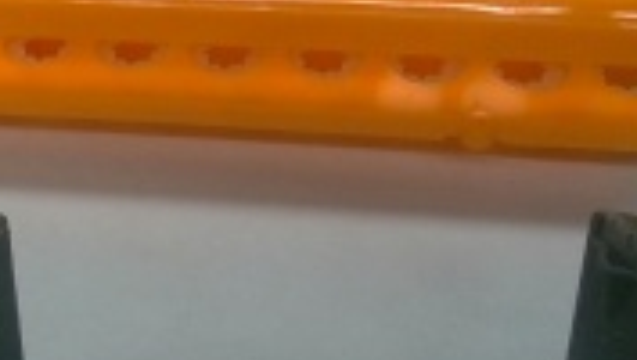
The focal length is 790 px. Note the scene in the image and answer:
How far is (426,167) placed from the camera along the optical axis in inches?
7.59

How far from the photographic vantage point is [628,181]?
0.631 ft

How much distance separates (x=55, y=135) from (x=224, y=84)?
52 millimetres

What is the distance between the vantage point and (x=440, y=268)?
0.174m

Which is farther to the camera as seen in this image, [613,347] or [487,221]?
[487,221]

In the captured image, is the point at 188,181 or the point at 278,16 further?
the point at 188,181

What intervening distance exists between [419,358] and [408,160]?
0.053m

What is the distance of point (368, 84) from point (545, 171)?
51 millimetres

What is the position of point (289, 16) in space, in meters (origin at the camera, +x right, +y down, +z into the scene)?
(-0.006, -0.031, 0.157)

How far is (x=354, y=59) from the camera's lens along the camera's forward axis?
0.570 feet

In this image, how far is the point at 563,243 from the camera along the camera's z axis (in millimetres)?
180

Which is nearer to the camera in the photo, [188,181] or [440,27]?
[440,27]

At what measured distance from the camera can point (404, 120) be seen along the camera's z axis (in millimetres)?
176

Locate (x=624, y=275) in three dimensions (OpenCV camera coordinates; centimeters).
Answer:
(3.4, 1.1, 9.2)

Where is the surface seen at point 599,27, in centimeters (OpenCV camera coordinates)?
(5.2, -2.8, 15.5)

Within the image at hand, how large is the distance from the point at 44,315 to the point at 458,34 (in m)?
0.103

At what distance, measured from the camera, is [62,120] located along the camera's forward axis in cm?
19.9

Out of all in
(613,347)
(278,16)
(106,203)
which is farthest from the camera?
(106,203)

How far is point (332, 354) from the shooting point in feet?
0.522

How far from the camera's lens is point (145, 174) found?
0.617 feet

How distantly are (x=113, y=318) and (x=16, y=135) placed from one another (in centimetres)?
6.2

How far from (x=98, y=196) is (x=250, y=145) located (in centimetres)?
3.9

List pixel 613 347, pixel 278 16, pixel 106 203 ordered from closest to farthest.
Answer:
pixel 613 347 < pixel 278 16 < pixel 106 203
